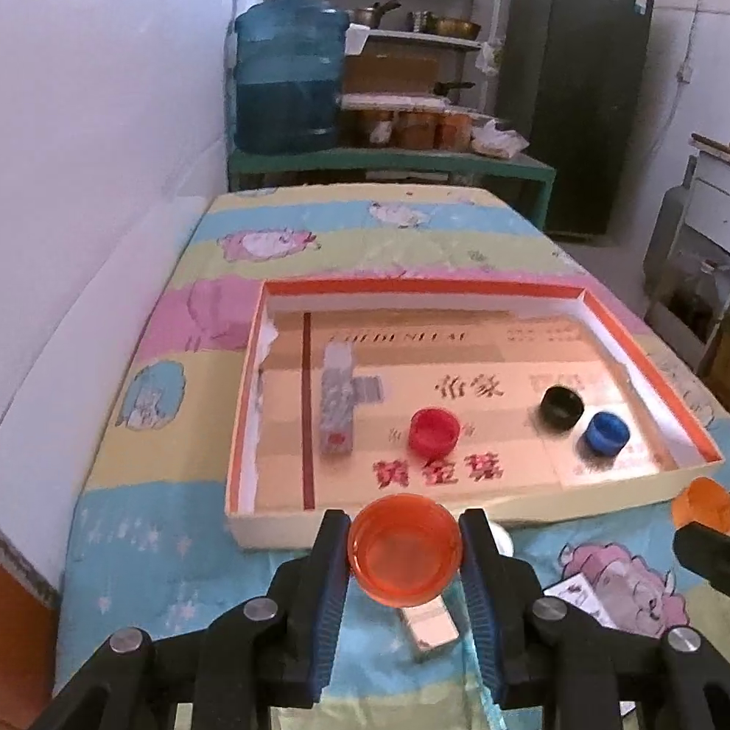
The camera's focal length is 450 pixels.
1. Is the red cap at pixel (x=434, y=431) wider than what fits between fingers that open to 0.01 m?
Yes.
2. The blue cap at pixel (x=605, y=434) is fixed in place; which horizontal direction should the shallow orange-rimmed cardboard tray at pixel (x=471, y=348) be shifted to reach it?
right
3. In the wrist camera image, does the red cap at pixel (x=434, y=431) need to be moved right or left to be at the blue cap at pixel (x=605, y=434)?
right
